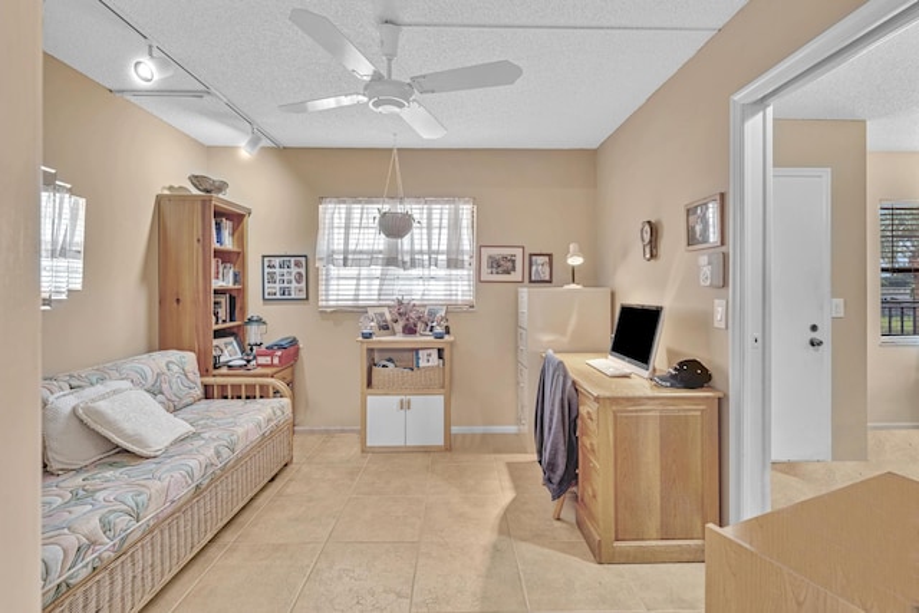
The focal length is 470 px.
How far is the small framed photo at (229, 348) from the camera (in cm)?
386.1
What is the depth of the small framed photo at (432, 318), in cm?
420.9
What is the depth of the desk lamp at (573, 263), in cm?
401.6
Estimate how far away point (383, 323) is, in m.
4.195
